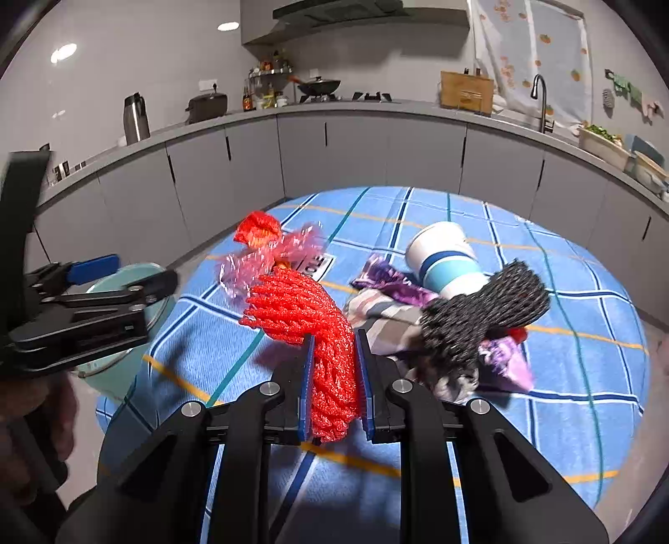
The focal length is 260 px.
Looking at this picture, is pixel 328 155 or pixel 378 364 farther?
pixel 328 155

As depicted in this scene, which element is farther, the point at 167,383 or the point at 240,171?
the point at 240,171

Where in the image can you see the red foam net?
(309, 317)

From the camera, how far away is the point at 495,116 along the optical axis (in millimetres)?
1219

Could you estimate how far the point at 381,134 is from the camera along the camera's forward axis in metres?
1.264

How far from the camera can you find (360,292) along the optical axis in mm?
243

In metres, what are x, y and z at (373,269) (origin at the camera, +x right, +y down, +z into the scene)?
(0.044, -0.005, 0.263)

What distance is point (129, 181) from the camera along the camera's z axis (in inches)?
34.91

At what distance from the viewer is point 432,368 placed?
5.96 inches

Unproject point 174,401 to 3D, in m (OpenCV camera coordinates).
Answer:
(-0.117, 0.095, 0.150)

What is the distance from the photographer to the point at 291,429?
2.44 inches

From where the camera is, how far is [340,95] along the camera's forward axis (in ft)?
5.624

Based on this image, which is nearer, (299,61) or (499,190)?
(499,190)

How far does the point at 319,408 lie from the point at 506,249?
0.344 metres

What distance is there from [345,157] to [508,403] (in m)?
1.554

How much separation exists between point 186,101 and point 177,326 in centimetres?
199.5

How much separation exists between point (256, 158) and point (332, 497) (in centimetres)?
176.6

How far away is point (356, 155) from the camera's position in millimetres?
1425
